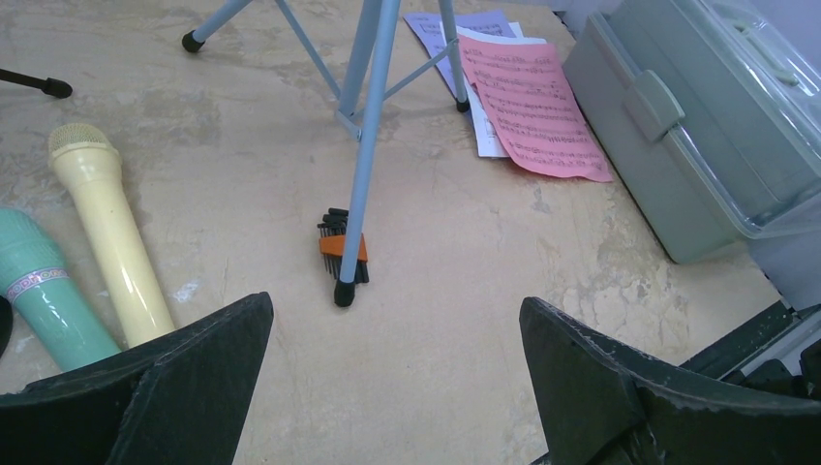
Which way should the gripper move sideways to back away from the mint-green microphone @ (x=38, y=288), left or right, from the camera's view?
right

If a marble started at the mint-green microphone @ (x=38, y=288) and rolled straight toward the left edge of the photo, would it cross the photo's centre line?
no

Were the yellow microphone @ (x=83, y=160) exchanged with an item placed at the very middle of the picture, in which direction, left or right, would the yellow microphone @ (x=83, y=160) be carried?
right

